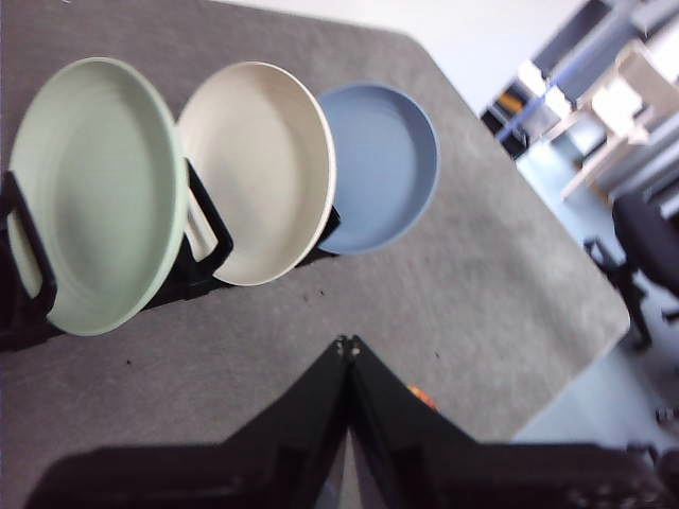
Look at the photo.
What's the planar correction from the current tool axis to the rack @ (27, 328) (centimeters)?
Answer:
Shift 24.5 centimeters to the left and 11.0 centimeters down.
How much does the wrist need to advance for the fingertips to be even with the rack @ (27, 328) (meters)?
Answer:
Roughly 0.221 meters.
